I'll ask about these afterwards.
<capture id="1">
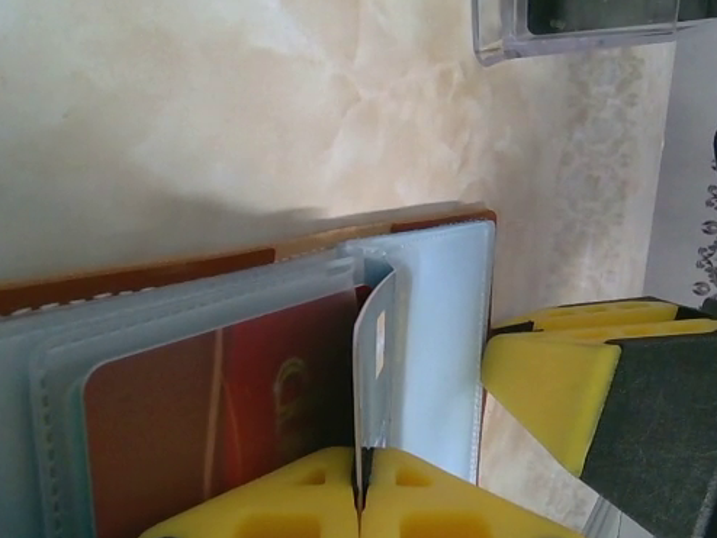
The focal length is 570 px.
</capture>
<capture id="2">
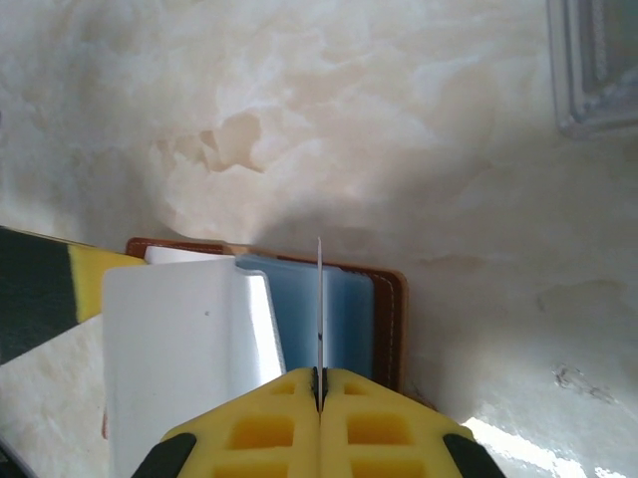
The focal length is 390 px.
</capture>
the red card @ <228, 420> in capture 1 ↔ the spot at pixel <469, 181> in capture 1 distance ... 10.7 cm
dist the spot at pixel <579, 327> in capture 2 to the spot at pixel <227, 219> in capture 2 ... 14.6 cm
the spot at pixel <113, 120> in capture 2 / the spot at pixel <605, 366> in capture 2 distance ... 26.8 cm
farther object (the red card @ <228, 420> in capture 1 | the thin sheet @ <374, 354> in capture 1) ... the thin sheet
